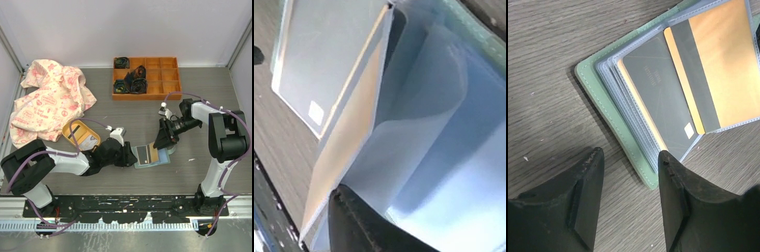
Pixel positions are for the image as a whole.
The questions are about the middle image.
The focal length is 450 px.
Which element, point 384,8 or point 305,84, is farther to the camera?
point 305,84

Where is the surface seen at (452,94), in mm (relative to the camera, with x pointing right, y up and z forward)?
(22, 10, 149)

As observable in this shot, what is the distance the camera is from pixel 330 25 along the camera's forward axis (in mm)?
176

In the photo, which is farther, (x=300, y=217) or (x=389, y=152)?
(x=300, y=217)

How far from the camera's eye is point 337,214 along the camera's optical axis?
123mm

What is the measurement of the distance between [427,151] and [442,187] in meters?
0.01

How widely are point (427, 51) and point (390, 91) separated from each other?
18mm

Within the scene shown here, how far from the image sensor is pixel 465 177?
16.4 centimetres

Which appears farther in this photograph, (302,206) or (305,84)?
(302,206)

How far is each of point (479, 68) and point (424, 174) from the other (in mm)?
52

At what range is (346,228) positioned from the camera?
0.353 feet

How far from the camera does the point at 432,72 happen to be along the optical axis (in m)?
0.15

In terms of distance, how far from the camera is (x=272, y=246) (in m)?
0.37

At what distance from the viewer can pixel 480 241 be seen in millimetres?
169

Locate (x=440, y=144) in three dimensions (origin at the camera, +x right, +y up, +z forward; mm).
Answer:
(20, -7, 166)

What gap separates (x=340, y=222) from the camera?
0.383 ft

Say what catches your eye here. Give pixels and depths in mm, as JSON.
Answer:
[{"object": "grey card", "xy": [328, 40], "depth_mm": 180}]

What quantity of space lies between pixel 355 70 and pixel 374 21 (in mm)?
22
